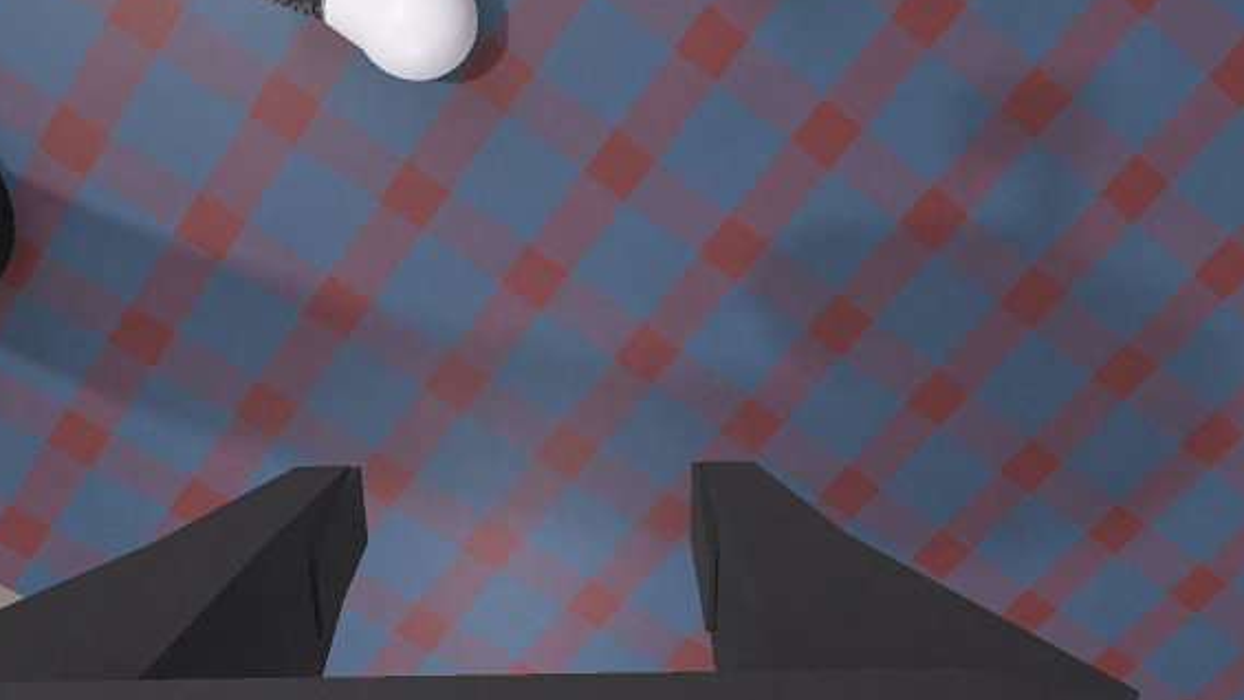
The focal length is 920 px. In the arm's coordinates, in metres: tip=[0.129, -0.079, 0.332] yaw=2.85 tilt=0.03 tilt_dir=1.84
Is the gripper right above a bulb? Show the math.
Bulb: at (373, 1)
Going straight down, the gripper lands at: (562, 149)
Gap right in the image ≈ -0.061 m
Gap up in the image ≈ 0.057 m
Image right, in the arm's axes = (cos(yaw), sin(yaw)) = (cos(2.85), sin(2.85)) = (-0.958, 0.287)
Image up, in the arm's axes = (-sin(yaw), cos(yaw)) = (-0.287, -0.958)
Move = gap right · image right + gap up · image up = -0.061 · (-0.958, 0.287) + 0.057 · (-0.287, -0.958) = (0.042, -0.072) m
New position = tip + move = (0.129, -0.079) + (0.042, -0.072) = (0.171, -0.151) m
Distance to move = √(0.042² + (-0.072)²) = 0.083 m
Lined up (within 0.02 m)? 0.083 ≥ 0.02, so no
